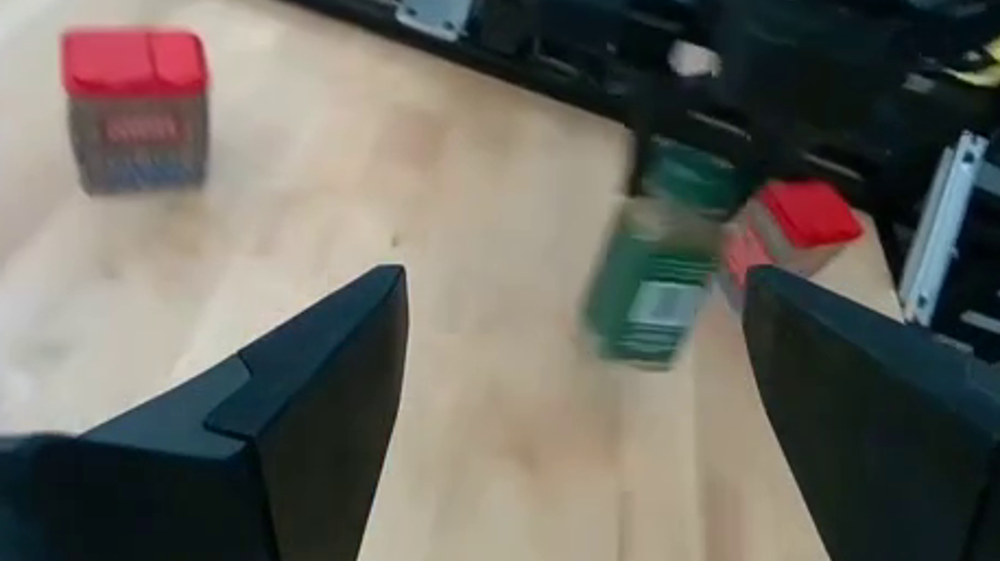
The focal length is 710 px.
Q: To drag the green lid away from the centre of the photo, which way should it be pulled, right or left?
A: right
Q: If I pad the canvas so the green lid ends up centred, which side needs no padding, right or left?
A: left
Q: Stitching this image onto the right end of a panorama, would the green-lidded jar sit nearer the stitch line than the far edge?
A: no
